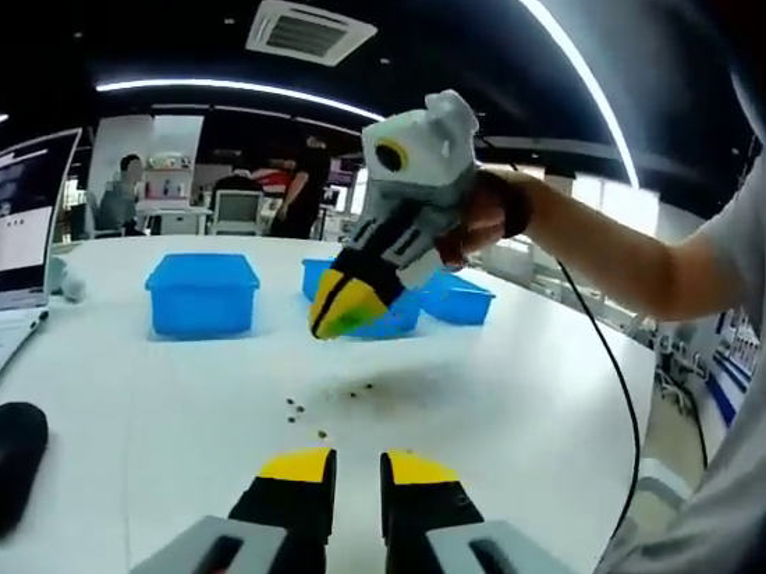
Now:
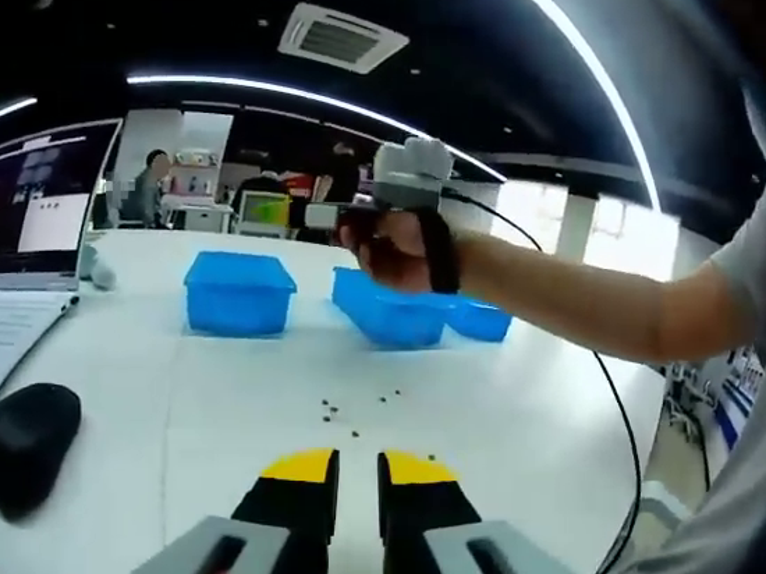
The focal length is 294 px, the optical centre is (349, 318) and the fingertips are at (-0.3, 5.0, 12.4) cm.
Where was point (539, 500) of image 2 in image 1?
[531, 492]
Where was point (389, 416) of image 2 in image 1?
[360, 412]
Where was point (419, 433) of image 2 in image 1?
[394, 428]
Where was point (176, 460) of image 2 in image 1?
[140, 472]
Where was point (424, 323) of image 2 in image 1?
[398, 311]
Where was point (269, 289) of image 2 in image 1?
[233, 287]
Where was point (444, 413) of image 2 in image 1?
[422, 404]
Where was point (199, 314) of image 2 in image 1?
[164, 318]
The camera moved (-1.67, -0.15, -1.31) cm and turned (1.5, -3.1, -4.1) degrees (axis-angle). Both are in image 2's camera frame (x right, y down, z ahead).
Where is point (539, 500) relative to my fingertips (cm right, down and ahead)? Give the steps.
Match in image 1: (531, 492)
Lens distortion: too large to triangulate
Depth by eye ≈ 14.4 cm
Right of the camera ≈ 13.3 cm
Down from the camera ≈ 12.8 cm
Offset = (right, down, depth) - fingertips = (13.3, 12.8, 14.4) - (-0.3, 5.0, 12.4) = (13.6, 7.8, 2.0) cm
If I closed now, would that point be between the fingertips? no
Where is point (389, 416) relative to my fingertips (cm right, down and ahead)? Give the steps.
Match in image 1: (360, 412)
Lens distortion: too large to triangulate
Depth by eye ≈ 22.2 cm
Right of the camera ≈ 3.2 cm
Down from the camera ≈ 7.8 cm
Offset = (right, down, depth) - fingertips = (3.2, 7.8, 22.2) - (-0.3, 5.0, 12.4) = (3.5, 2.8, 9.8) cm
If I closed now, would that point be between the fingertips? no
